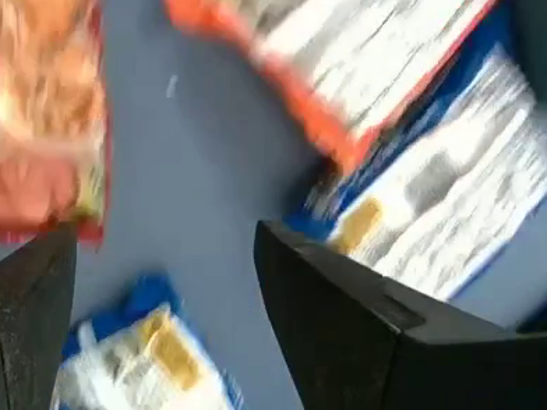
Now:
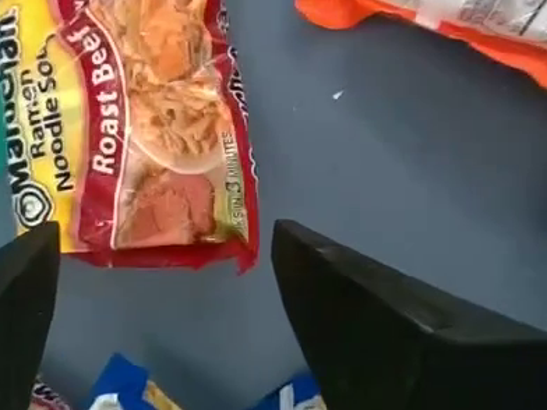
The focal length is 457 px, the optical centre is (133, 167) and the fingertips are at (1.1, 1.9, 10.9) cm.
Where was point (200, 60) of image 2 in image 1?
[77, 24]
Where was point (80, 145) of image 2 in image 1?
out of view
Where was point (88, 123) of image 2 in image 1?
out of view
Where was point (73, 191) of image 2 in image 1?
out of view
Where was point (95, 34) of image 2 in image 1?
out of view
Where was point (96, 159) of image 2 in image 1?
out of view
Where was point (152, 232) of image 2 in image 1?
[1, 209]
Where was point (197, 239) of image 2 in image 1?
[51, 219]
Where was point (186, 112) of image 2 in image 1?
[58, 86]
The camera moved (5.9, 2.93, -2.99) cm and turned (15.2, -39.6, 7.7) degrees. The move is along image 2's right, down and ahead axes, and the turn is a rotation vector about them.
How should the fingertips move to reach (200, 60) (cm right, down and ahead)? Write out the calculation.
Same point in image 1: (77, 24)
Lens distortion: small
Without the rotation = (77, 24) rotated by (-15.2, 39.6, -7.7) degrees = (407, 128)
Disparity in x = 407 - 200 = 207 px
Pixels from centre = 407 - 133 = 274 px
Depth = (focal length * move right - pixels from centre * move ahead) / disparity = (457 * 5.9 - 274 * (-2.99)) / 207 = (2696.3 - (-819.26)) / 207 = 3515.56 / 207 = 17.0 cm
Right of the camera = (x - centre x) * depth / focal length = (200 - 133) * 17.0 / 457 = 2.5 cm
Down from the camera = (y - centre y) * depth / focal length = (60 - 167) * 17.0 / 457 = -4.0 cm
Offset = (right, down, depth) - fingertips = (2.5, -4.0, 17.0) - (1.1, 1.9, 10.9) = (1.4, -5.9, 6.1) cm
Between the fingers? no
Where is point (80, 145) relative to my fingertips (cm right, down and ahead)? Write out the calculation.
Same point in image 1: out of view, so can't triangulate
Depth by eye: about 18.1 cm
Right of the camera = (x - centre x) * depth / focal length = (80 - 133) * 18.1 / 457 = -2.1 cm
Down from the camera = (y - centre y) * depth / focal length = (145 - 167) * 18.1 / 457 = -0.9 cm
Offset = (right, down, depth) - fingertips = (-2.1, -0.9, 18.1) - (1.1, 1.9, 10.9) = (-3.2, -2.8, 7.2) cm
Between the fingers? no
